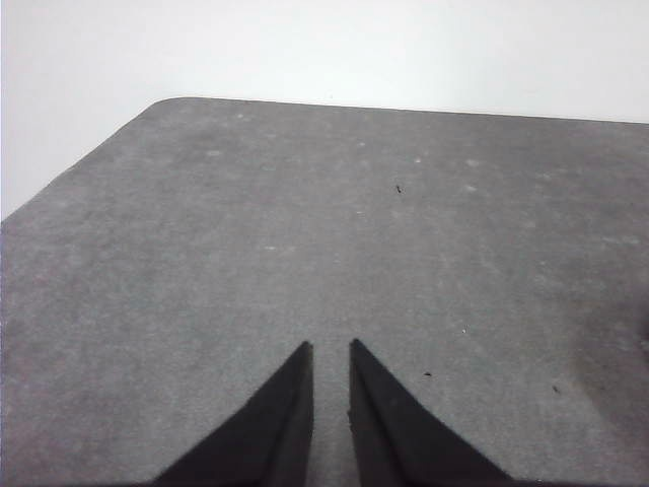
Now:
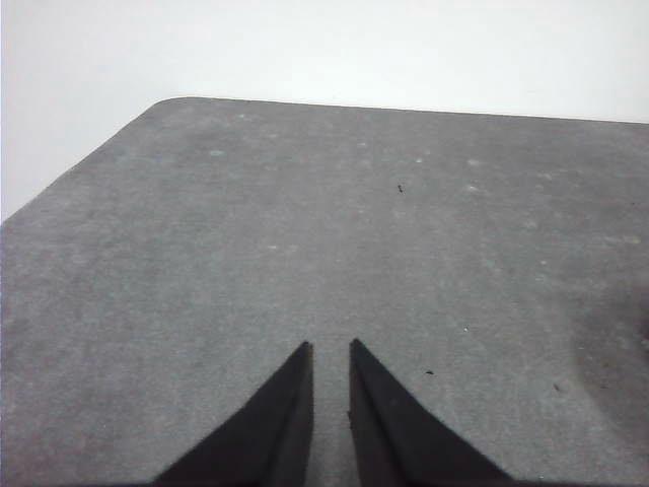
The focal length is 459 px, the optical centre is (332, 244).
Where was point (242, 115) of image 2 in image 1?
[241, 115]
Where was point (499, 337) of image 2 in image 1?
[498, 338]
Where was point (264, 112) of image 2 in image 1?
[262, 112]
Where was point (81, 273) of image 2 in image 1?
[78, 274]
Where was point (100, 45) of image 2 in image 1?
[98, 45]
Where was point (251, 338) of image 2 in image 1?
[249, 339]
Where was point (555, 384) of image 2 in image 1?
[554, 385]
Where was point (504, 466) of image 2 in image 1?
[503, 468]
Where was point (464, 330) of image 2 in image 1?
[463, 331]
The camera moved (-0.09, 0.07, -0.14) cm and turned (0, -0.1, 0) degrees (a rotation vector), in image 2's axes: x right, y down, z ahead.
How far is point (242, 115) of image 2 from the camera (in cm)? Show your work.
Same point in image 1: (241, 115)
Lens distortion: small
Without the rotation = (241, 115) rotated by (0, 0.1, 0) degrees = (242, 115)
Disparity in x = 242 - 242 = 0 px, too small to triangulate
Depth by eye ~ 67.0 cm
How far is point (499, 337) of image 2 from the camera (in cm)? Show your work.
Same point in image 1: (498, 338)
Lens distortion: small
Without the rotation = (498, 338) rotated by (0, 0.1, 0) degrees = (499, 338)
Disparity in y = 338 - 337 = 1 px, too small to triangulate
Depth by eye ~ 30.4 cm
